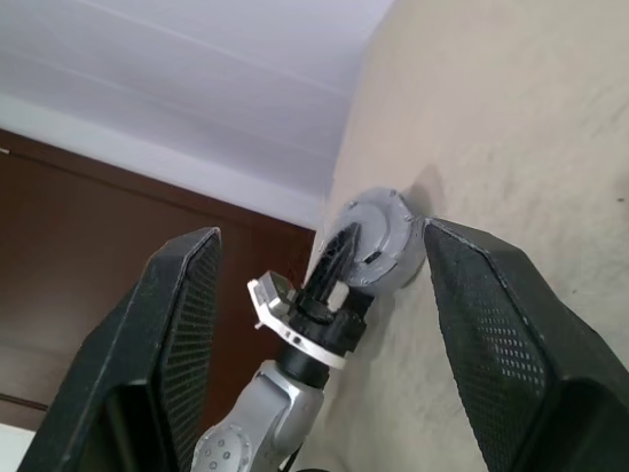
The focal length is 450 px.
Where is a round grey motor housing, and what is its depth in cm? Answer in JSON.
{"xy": [391, 254], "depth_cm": 33.6}
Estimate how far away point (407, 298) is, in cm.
34.3
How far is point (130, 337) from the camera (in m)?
0.06
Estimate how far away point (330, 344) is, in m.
0.35
